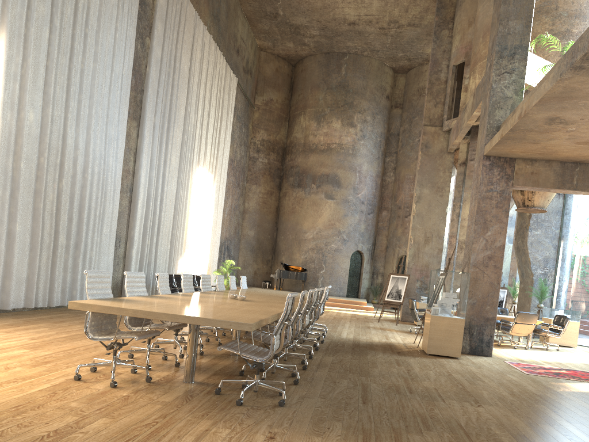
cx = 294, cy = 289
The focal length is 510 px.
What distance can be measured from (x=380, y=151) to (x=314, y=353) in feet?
61.1

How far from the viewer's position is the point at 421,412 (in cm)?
486

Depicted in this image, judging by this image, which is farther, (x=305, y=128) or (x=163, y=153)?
(x=305, y=128)

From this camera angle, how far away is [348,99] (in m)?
23.4

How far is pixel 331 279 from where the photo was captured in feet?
77.5

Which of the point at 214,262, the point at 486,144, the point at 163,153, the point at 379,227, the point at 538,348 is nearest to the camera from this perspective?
the point at 486,144

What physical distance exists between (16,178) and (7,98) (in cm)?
124

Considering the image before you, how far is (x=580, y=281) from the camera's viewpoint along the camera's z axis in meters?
30.4

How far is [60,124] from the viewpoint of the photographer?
926 centimetres

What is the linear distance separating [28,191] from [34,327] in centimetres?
261

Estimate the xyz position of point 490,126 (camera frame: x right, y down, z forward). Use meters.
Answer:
(3.77, -3.12, 9.72)

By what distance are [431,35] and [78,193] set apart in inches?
669

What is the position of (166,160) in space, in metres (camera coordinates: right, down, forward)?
(-3.58, -3.61, 14.12)

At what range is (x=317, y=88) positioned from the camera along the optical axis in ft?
77.8

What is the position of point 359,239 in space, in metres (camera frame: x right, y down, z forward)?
(3.07, -2.39, 24.00)

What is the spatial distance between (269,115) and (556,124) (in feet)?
61.2

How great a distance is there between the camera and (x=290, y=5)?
64.6 ft

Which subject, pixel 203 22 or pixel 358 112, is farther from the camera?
pixel 358 112

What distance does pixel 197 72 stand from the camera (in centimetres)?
1578

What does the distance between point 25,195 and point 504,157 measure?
8.72 m

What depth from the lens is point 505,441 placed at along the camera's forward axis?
13.8 feet

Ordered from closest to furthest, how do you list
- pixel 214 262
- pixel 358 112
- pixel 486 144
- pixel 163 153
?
pixel 486 144 → pixel 163 153 → pixel 214 262 → pixel 358 112

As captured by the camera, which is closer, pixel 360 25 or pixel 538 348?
pixel 538 348
